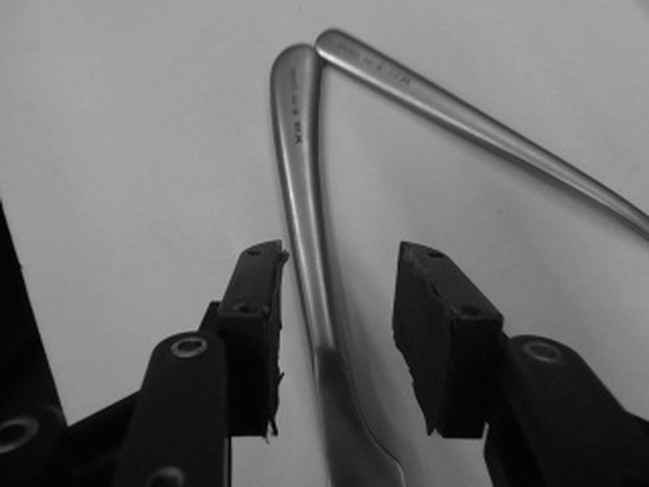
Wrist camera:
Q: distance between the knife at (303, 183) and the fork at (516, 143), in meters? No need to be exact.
0.07 metres.

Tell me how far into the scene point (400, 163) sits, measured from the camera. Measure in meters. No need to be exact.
0.15 metres.

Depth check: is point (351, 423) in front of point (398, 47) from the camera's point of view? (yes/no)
Yes.

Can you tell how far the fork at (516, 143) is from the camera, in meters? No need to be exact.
0.14 metres.

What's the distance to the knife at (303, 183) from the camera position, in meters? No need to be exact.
0.15 metres.

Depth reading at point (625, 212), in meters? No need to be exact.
0.14 metres.

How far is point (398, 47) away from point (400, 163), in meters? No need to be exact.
0.04 metres.

